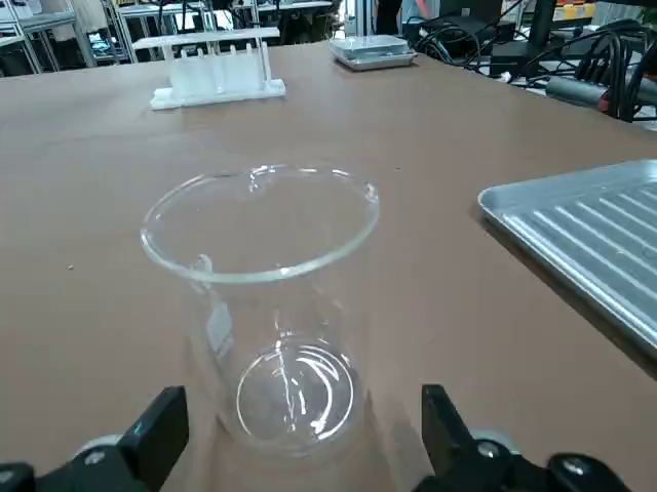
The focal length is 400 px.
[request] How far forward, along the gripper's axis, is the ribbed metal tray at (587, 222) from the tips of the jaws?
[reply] about 142 mm
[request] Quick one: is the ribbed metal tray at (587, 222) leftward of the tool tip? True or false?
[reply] false
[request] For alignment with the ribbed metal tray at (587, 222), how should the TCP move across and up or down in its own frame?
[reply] right by 197 mm, then up by 57 mm
